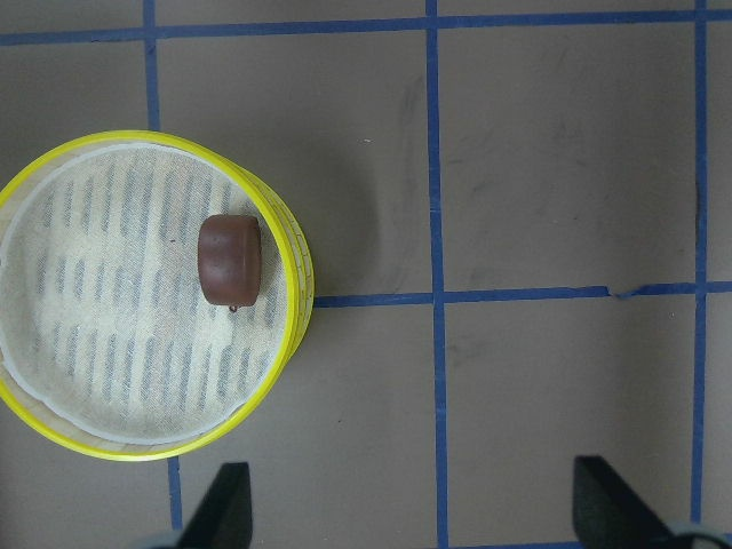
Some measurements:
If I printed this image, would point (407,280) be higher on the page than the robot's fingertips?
Yes.
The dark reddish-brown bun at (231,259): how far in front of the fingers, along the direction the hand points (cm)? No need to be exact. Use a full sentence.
The forward distance from the fingertips along the gripper's pointing direction to the dark reddish-brown bun at (231,259) is 19 centimetres.
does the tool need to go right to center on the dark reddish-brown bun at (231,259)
no
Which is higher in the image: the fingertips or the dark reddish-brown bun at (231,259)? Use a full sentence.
The dark reddish-brown bun at (231,259) is higher in the image.
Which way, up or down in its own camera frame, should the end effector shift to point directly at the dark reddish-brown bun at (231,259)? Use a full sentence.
Judging by the wrist camera, the tool tip reaches alignment with the dark reddish-brown bun at (231,259) by moving up.
